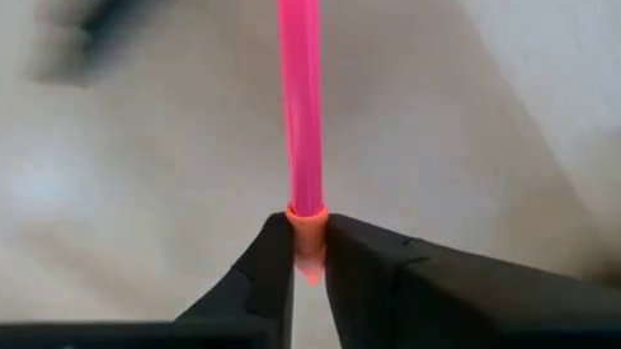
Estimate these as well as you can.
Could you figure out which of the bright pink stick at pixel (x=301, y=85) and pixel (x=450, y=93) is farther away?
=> Pixel (x=450, y=93) is farther.
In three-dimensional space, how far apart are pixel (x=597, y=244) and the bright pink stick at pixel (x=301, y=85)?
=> Roughly 13 cm.
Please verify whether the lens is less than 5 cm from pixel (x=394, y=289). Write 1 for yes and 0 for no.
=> 0
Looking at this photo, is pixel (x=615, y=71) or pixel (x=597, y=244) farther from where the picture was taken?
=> It's pixel (x=597, y=244).
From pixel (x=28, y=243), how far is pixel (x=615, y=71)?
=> Around 20 cm, point to point.
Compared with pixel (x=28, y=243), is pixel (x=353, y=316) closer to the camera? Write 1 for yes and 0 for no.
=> 1
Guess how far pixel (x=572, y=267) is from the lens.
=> Roughly 16 cm.
